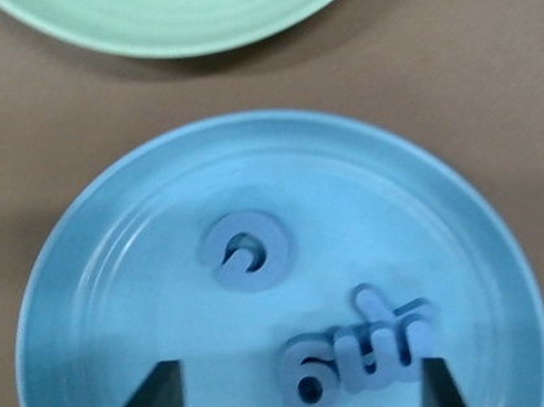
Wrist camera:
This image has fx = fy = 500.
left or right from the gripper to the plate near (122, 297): left
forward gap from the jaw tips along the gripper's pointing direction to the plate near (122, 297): 4 cm
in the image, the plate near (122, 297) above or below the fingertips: above
